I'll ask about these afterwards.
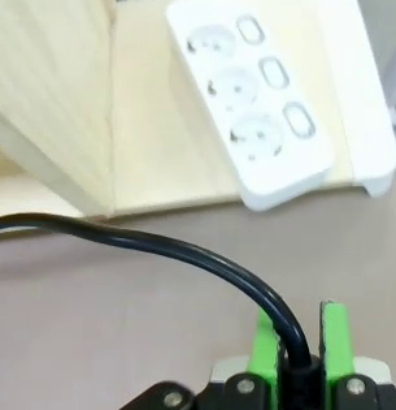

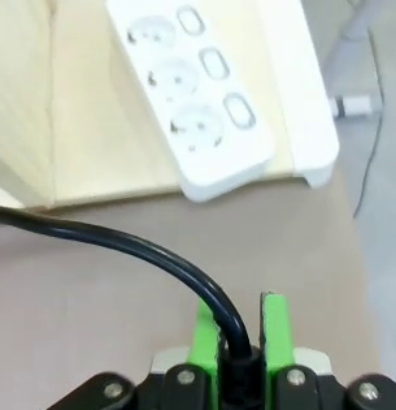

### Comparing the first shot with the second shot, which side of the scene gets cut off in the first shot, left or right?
Right

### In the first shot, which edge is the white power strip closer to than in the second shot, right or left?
Right

